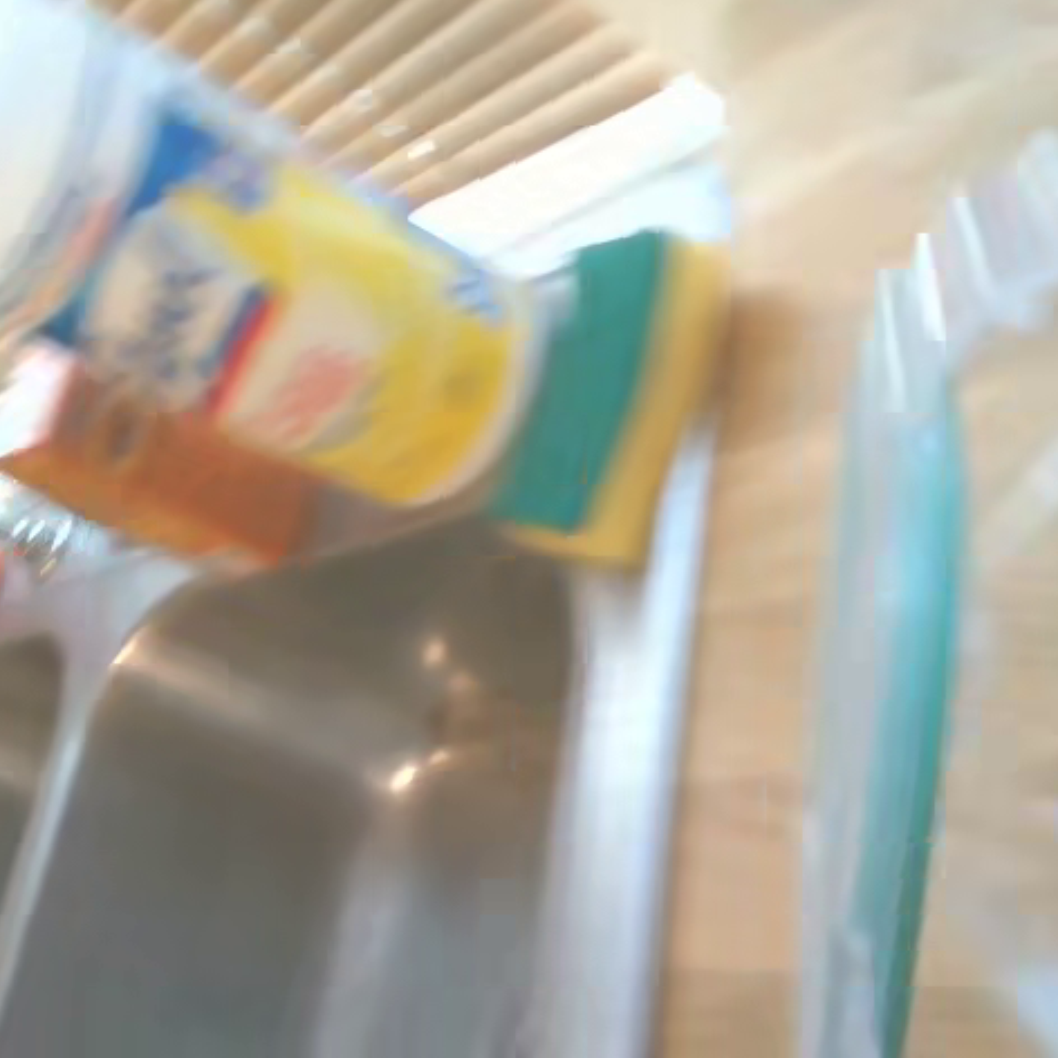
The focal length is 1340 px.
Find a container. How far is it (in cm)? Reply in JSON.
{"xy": [70, 189], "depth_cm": 39.4}
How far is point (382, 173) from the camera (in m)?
0.718
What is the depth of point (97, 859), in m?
0.658
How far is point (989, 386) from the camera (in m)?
0.344
